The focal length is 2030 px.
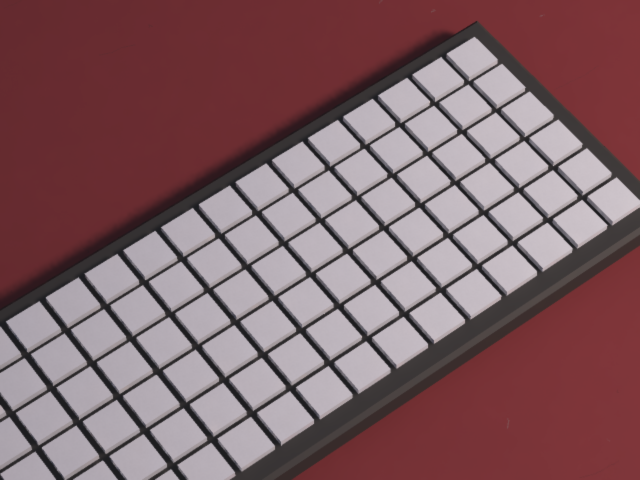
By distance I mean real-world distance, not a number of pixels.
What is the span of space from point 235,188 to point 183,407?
10.6cm

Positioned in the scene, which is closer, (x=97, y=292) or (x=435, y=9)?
(x=97, y=292)

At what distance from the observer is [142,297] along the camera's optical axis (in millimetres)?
827

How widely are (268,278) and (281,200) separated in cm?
3.9

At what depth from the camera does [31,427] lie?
0.795 m

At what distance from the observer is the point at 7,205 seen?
0.873 m

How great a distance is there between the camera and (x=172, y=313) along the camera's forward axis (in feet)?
2.711

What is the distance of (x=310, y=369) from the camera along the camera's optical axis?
80.8cm

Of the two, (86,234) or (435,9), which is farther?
(435,9)

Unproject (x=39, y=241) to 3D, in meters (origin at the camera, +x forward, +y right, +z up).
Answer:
(0.863, -0.119, -0.001)

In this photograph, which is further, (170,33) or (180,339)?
(170,33)

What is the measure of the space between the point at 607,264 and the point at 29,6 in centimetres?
29.2

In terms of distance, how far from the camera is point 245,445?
2.592 feet

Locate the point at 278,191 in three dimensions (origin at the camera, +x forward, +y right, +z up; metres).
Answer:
(0.855, -0.017, 0.020)

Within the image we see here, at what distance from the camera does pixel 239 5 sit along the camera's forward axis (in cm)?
93.2

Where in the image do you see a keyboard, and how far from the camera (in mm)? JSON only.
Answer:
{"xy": [315, 281], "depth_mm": 834}

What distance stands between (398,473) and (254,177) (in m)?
0.144

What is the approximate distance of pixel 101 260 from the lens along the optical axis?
0.841 m
